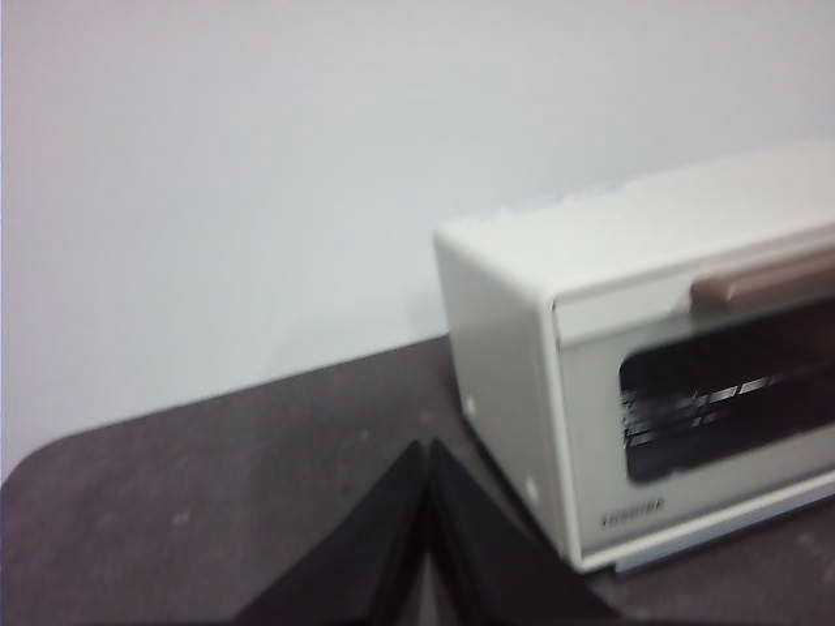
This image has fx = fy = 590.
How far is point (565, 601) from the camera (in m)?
0.066
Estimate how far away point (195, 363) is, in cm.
72.8
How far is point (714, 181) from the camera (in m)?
0.438
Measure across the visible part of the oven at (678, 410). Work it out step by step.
Actual size ≈ 26.6 cm
Endpoints: (627, 182), (708, 540)
Apparent size = √((708 - 627)² + (540 - 182)²) = 367 px
